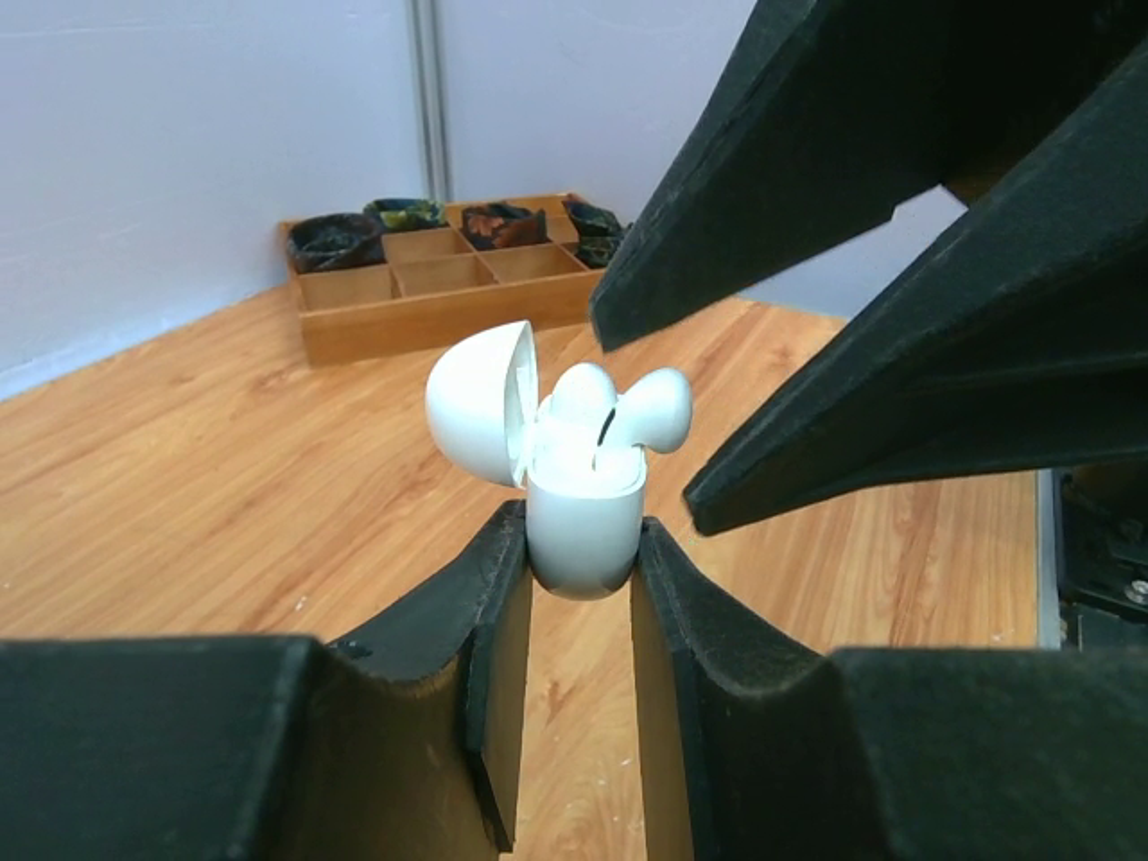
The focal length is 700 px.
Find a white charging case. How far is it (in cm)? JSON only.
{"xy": [488, 420], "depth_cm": 11.1}
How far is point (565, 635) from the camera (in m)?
0.358
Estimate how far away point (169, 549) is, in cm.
40.3
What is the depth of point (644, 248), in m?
0.119
